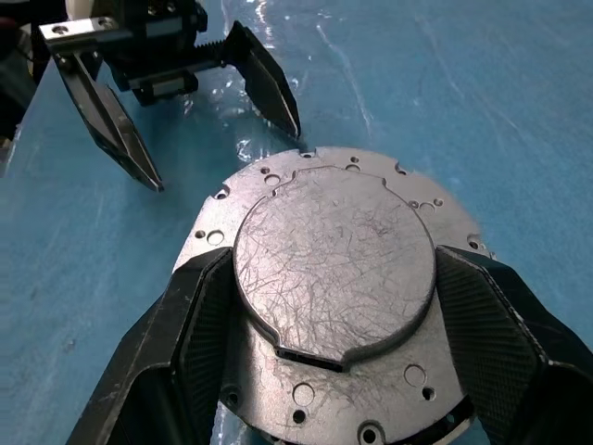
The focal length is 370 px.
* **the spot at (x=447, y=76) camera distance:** 20.9 centimeters
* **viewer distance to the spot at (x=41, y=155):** 20.6 centimeters
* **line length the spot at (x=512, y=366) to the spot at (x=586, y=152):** 15.1 centimeters
